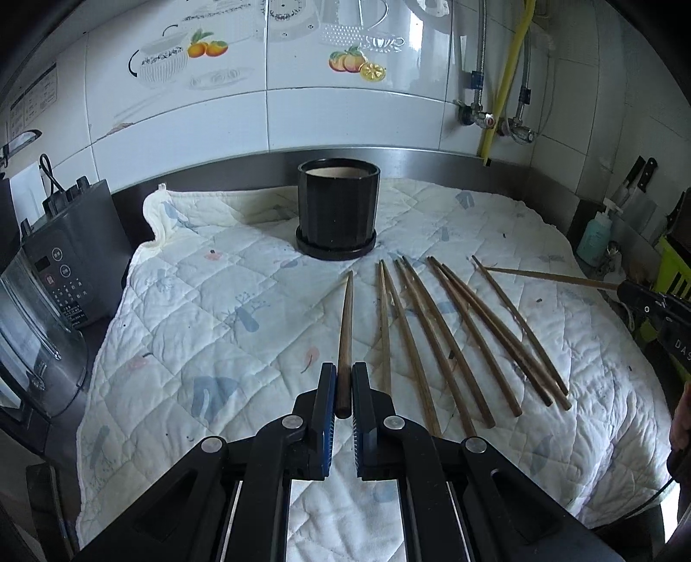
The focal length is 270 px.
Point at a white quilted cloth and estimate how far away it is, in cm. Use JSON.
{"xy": [226, 323], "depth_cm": 25.0}
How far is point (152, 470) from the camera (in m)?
0.13
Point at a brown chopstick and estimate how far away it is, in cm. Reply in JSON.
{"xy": [466, 371], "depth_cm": 21.5}
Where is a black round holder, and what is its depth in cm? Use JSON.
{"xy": [337, 190], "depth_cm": 27.8}
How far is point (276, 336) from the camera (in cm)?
24.2
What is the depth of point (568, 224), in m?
0.45
